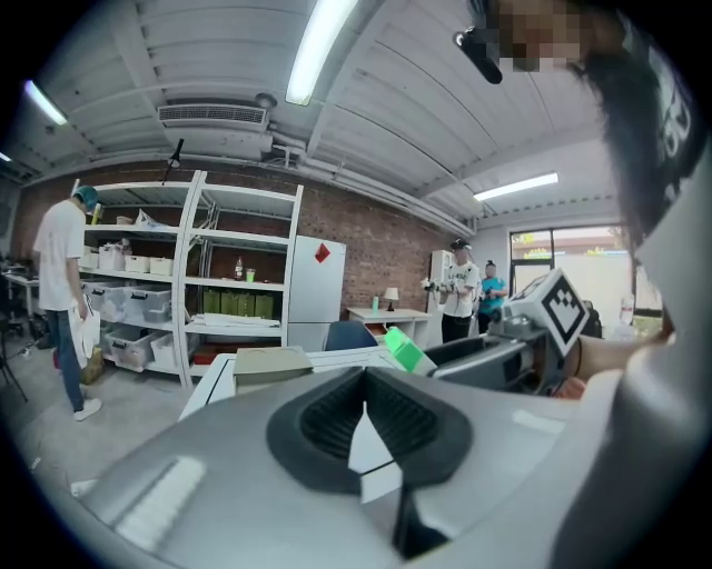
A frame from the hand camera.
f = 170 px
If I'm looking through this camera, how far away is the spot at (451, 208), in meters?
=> About 3.053 m
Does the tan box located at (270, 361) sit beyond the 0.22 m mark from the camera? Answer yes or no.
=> Yes
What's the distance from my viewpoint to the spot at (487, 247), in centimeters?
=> About 321.9 cm
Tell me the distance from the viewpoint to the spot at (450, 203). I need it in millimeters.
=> About 2883 mm
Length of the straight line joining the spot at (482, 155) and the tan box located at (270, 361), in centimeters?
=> About 284.6 cm
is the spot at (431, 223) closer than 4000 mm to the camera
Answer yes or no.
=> Yes
